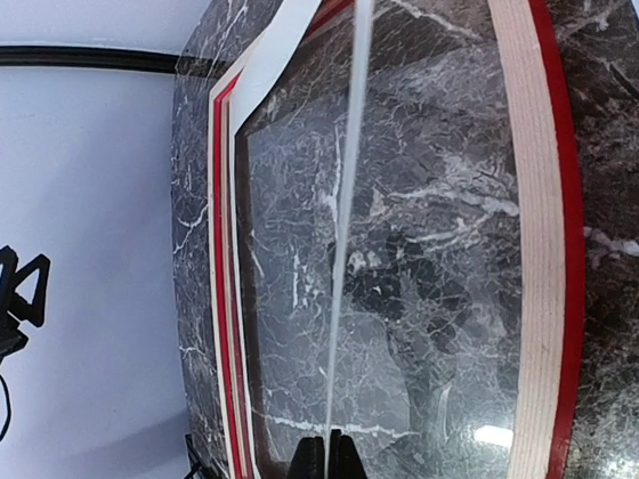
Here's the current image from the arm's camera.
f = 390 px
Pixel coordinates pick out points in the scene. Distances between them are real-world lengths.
The straight-line distance between the point at (507, 311) and the point at (622, 217) is 58 mm.
Taking the point at (470, 293) as the reference, the point at (313, 122) is farther away by 98 mm.
Of the point at (624, 456) and the point at (426, 253), the lower depth value goes to the point at (624, 456).
The point at (507, 311) is more remote from the camera than the point at (622, 217) by 39 mm.
Looking through the camera, the point at (370, 411) is about 207 mm away.
